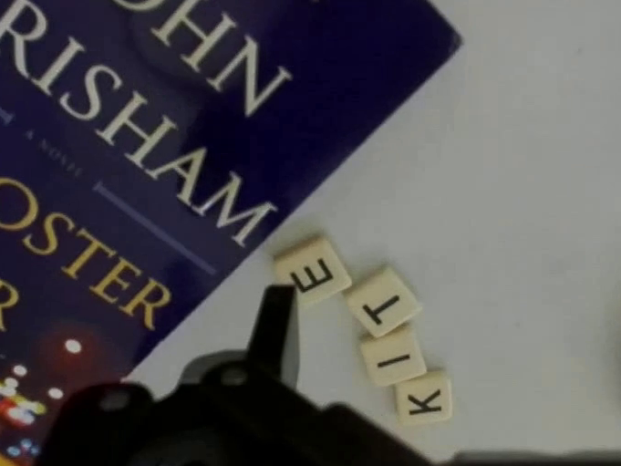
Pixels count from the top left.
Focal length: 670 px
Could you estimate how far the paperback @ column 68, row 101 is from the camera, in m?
0.156 meters

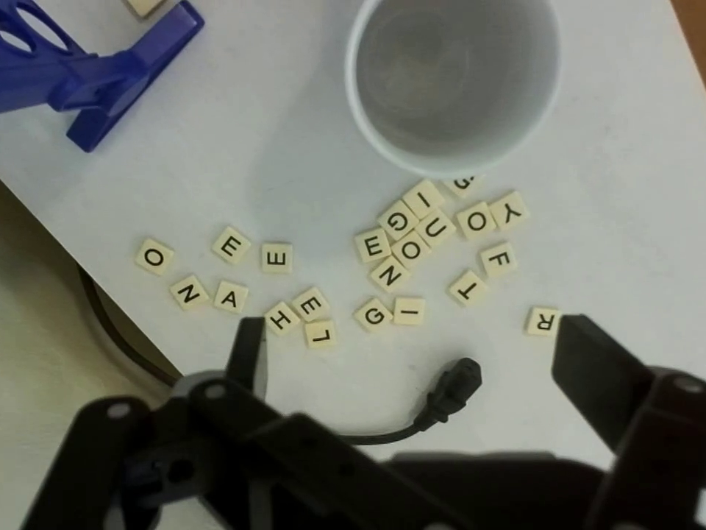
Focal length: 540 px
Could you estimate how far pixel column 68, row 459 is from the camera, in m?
0.089 meters

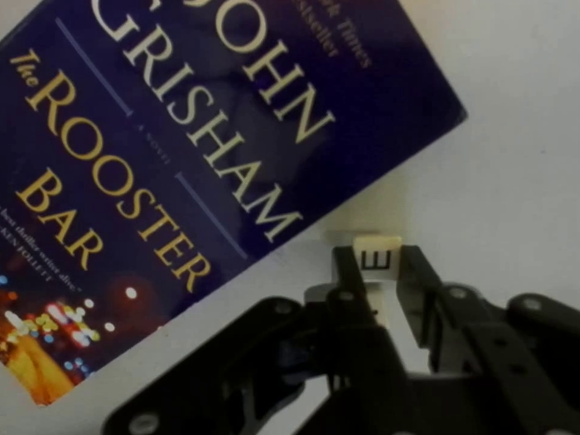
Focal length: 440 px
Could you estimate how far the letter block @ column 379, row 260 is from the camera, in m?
0.168 meters

